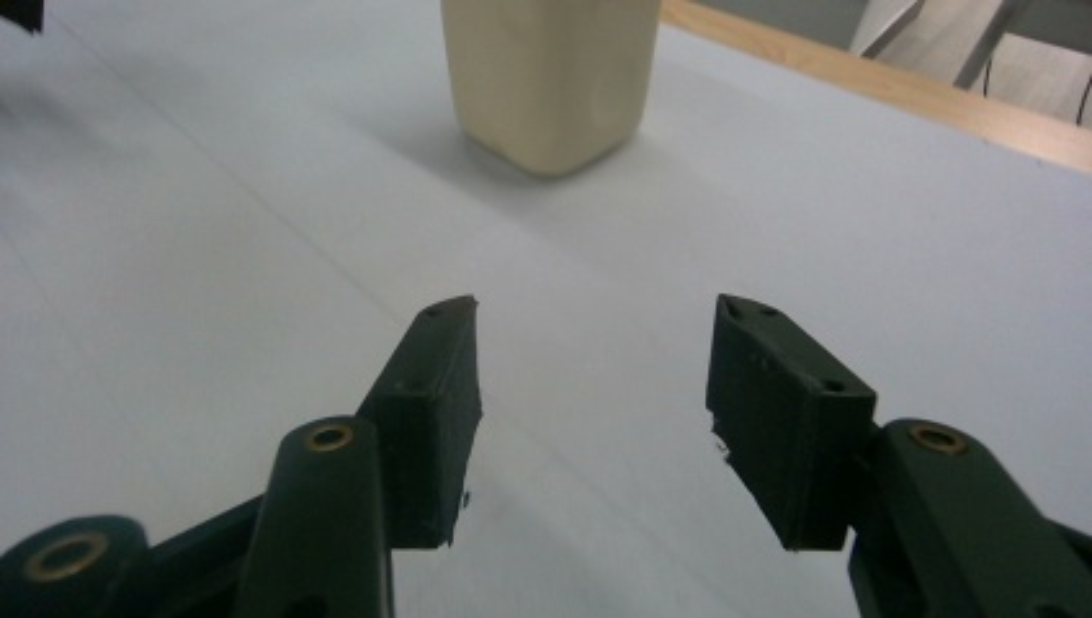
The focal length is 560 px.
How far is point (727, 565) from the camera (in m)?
0.16
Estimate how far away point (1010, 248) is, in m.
0.25
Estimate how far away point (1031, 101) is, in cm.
154.0
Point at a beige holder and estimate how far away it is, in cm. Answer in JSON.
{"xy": [547, 57], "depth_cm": 22.2}
